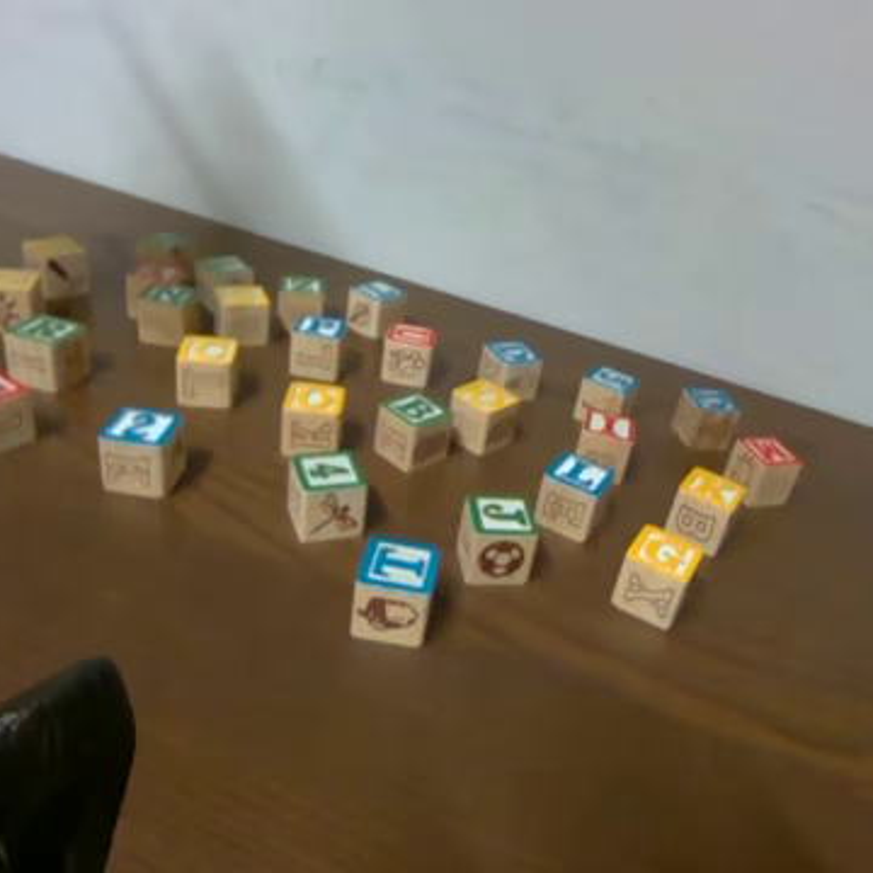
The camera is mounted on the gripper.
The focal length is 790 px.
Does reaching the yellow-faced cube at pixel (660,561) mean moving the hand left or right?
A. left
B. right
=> B
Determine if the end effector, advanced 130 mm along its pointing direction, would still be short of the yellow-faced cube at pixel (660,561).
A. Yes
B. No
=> A
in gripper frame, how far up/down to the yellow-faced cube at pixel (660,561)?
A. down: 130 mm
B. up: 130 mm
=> A
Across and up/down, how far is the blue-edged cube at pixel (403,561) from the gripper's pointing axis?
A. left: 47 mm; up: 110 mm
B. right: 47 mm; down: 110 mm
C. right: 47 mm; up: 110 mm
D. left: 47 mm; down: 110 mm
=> D
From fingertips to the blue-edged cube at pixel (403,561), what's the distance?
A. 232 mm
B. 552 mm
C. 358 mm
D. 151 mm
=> A
